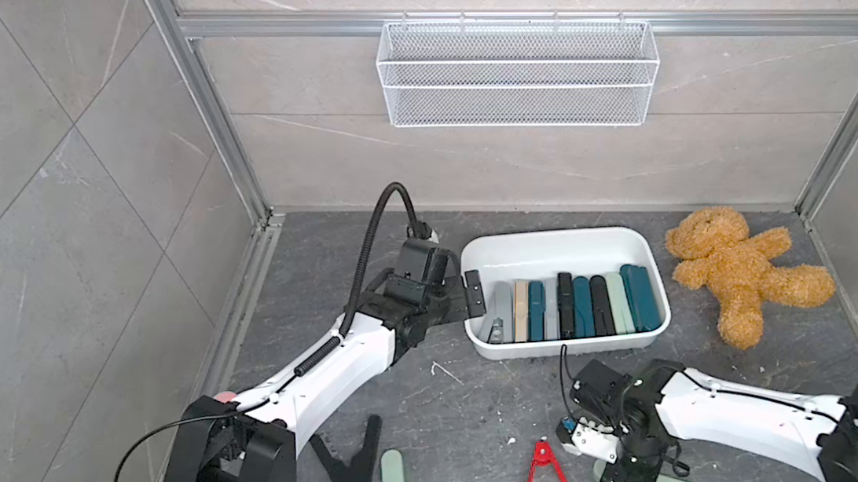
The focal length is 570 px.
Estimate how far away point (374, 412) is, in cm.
94.1
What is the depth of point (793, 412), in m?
0.511
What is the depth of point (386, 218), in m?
0.666
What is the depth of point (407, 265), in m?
0.691
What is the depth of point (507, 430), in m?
0.921
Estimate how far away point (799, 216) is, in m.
1.260
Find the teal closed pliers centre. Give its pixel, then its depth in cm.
(535, 323), 100.8 cm
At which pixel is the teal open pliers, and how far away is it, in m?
(581, 285), 1.067 m
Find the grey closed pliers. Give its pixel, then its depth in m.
(551, 291), 1.050 m
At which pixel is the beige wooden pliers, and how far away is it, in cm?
(521, 286), 105.9 cm
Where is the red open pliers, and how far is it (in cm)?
(543, 454), 87.3 cm
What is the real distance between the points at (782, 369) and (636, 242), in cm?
33.8
